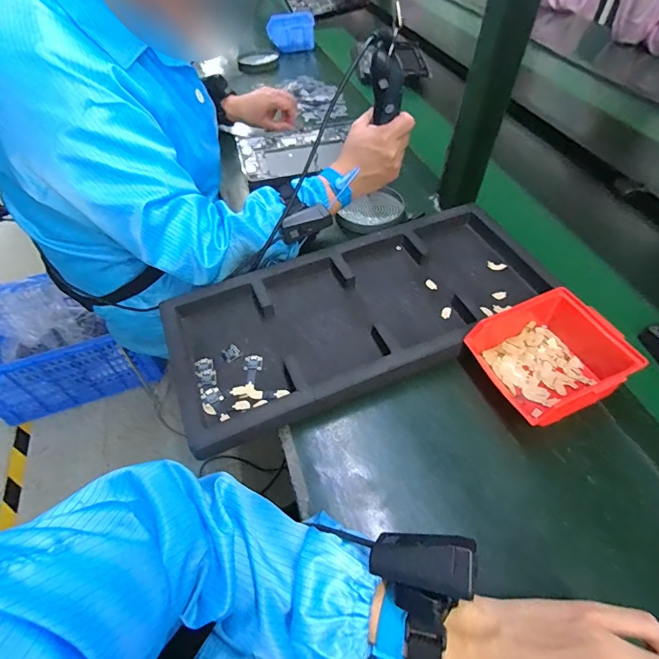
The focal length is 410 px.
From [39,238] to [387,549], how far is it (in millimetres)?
630

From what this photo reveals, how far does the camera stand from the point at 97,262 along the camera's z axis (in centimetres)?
64.3

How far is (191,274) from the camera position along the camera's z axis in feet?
1.778

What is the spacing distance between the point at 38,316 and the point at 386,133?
1256mm

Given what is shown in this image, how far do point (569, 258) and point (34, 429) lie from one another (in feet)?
4.896

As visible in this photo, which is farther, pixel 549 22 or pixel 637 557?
pixel 549 22

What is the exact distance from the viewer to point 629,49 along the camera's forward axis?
1.245 meters

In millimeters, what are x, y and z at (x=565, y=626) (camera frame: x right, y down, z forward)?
(152, 192, 262)

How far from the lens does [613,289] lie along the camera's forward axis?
73.5cm

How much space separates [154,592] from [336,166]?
1.843 ft

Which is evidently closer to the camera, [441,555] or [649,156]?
[441,555]

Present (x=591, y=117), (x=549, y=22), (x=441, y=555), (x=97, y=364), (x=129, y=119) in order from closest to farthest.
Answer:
(x=441, y=555), (x=129, y=119), (x=97, y=364), (x=591, y=117), (x=549, y=22)

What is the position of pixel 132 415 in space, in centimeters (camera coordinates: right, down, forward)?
(-61.4, 26.8, 126.6)

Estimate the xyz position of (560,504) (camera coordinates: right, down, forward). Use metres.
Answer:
(0.228, 0.172, 0.400)

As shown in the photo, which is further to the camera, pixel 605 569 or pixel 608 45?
pixel 608 45

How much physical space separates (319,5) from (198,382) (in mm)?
1397

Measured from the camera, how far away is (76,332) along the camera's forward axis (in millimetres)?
1297

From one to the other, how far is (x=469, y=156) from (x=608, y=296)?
35.9cm

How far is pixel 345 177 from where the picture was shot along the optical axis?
57.8 centimetres

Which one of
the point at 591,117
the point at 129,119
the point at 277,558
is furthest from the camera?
the point at 591,117

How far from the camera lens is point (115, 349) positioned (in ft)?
3.920

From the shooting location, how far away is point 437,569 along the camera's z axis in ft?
0.888

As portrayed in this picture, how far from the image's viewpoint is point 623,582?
0.350m
